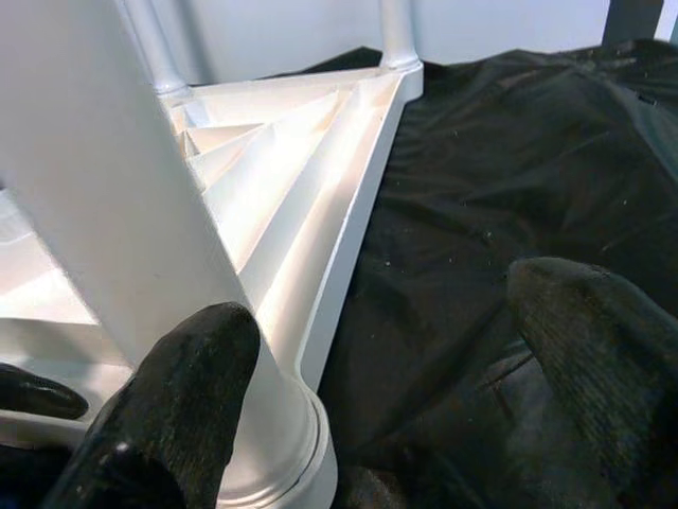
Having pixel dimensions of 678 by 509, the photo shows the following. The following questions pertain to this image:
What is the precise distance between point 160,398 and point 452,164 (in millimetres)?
303

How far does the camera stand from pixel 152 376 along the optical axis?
0.07 meters

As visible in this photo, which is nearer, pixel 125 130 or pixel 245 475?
pixel 125 130

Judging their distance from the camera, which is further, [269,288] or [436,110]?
[436,110]

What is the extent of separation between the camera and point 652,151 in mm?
288

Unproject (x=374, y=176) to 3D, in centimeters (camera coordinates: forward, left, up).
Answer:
(30.3, -2.5, 5.0)

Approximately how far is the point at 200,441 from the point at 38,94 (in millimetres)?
64

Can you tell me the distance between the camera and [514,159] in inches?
12.51

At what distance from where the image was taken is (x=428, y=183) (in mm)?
312

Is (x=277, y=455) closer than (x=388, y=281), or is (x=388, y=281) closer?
(x=277, y=455)

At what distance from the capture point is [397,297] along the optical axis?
217 mm

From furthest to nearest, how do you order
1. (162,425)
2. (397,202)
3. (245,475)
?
(397,202) → (245,475) → (162,425)

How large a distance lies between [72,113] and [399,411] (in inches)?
5.48

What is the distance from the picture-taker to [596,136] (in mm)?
315

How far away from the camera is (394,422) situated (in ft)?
0.52

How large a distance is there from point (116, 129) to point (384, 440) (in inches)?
5.03

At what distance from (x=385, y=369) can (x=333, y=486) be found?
5.8 cm

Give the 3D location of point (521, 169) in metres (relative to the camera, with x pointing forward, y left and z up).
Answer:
(0.304, -0.130, 0.056)

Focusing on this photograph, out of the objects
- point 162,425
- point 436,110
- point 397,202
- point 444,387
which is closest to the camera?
point 162,425

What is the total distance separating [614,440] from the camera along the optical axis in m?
0.07

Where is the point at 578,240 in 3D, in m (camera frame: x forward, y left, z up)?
(0.226, -0.127, 0.004)

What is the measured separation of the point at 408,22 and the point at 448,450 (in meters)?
0.46

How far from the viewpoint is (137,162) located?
8.5cm
